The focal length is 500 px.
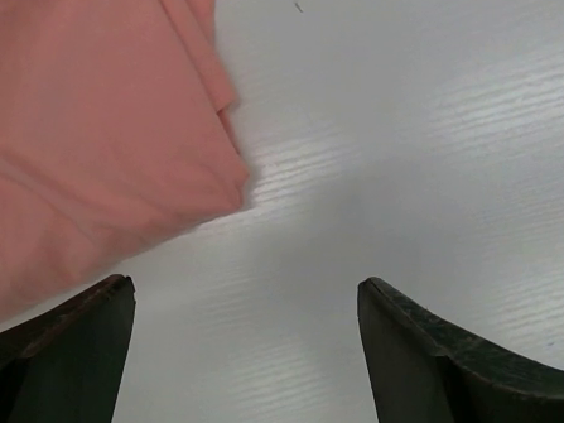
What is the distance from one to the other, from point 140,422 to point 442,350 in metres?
0.250

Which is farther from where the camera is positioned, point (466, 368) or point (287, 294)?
point (287, 294)

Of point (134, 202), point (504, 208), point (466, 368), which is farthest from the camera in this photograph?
point (504, 208)

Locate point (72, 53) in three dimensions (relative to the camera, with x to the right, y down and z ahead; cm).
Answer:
(-10.6, -7.9, 24.6)

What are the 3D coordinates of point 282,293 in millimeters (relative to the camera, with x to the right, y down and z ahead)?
(0, 46, 277)

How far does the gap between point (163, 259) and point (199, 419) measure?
97mm

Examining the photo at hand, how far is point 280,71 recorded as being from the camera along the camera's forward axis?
0.894 ft

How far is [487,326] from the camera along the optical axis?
0.885 ft

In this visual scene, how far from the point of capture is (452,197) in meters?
0.269

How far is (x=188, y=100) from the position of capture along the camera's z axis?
24.5cm

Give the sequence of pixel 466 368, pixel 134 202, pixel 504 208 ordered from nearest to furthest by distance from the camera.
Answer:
pixel 466 368
pixel 134 202
pixel 504 208

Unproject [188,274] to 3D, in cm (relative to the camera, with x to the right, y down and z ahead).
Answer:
(-5.4, 3.6, 28.0)

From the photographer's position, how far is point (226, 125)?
275 millimetres

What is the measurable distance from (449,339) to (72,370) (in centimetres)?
7.6

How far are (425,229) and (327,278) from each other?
0.060 metres

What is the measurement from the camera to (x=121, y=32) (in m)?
0.244

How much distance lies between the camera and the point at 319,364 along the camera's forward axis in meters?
0.277

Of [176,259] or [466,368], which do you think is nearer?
[466,368]

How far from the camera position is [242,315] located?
0.279 metres

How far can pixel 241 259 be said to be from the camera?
0.278 m

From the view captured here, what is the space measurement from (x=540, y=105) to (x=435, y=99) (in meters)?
0.054

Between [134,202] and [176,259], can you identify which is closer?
[134,202]
